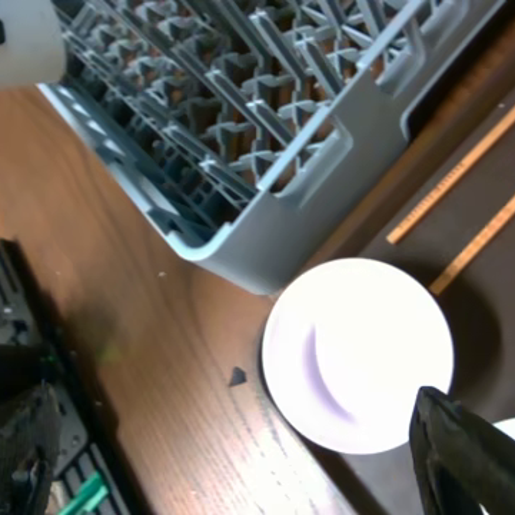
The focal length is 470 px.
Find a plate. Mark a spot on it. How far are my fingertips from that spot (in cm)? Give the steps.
Where the fingertips would meet: at (227, 426), depth ≈ 9.5 cm
Plate: at (358, 341), depth ≈ 33.1 cm
Forward = object depth - fingertip depth = 33.1 - 9.5 = 23.6 cm
Right of the fingertips ≈ 9.2 cm
Down from the fingertips ≈ 2.6 cm
Straight-line distance = √(forward² + right² + down²) = √(23.6² + 9.2² + 2.6²) = 25.5 cm
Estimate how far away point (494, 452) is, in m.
0.065
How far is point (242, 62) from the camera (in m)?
0.446
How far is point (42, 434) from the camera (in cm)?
8.7
